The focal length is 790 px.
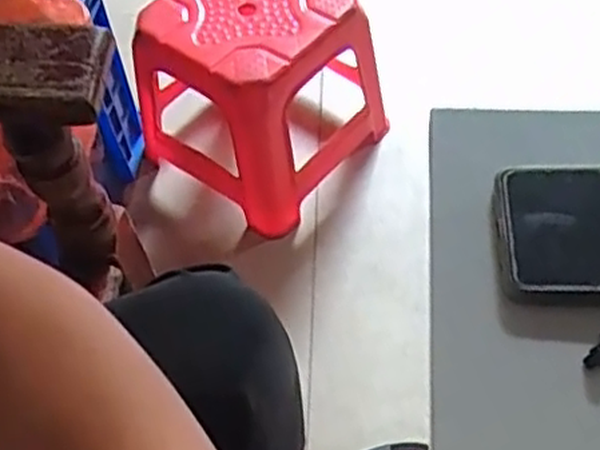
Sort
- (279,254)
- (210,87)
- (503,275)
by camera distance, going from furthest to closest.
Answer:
(279,254) > (210,87) > (503,275)

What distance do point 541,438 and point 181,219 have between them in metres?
0.82

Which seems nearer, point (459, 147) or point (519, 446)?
point (519, 446)

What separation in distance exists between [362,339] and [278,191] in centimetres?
21.4

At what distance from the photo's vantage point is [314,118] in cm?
113.7

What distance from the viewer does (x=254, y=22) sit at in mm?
948

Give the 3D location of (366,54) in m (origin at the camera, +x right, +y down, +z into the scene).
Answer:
(0.084, -0.214, 0.985)

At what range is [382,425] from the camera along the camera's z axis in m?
0.88

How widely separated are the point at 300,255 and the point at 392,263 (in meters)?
0.12

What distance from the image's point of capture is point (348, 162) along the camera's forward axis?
107.8cm

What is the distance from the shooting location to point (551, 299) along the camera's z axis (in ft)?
1.22

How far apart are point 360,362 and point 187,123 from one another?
45.6cm

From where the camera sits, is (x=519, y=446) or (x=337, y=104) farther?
(x=337, y=104)

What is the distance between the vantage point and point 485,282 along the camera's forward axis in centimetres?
38.2

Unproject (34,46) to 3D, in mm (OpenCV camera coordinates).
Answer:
(-191, -129, 561)

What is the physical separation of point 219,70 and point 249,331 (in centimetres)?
57.4

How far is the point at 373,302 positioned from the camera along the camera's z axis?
0.99 metres

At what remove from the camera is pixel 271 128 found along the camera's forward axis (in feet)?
3.08

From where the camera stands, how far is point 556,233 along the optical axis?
15.37 inches

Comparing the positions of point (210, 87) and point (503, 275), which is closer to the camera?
point (503, 275)

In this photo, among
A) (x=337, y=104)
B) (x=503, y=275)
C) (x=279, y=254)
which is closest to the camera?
(x=503, y=275)

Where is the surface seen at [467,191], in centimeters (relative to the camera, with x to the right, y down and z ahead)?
(8.8, -1.8, 41.9)

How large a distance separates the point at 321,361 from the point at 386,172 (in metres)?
0.31
